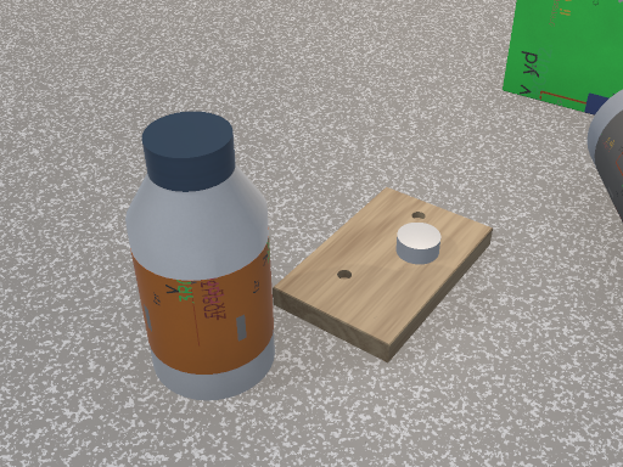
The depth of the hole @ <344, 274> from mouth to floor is 0.5 cm.
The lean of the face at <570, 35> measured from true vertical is 0°.
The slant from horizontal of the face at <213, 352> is 90°.
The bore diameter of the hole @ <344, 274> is 0.7 cm.
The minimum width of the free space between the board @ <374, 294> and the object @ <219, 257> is 1.2 cm.
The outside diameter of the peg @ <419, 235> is 2.0 cm.
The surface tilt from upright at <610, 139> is 20°.
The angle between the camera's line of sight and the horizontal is 38°.
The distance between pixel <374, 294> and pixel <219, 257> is 9.5 cm.
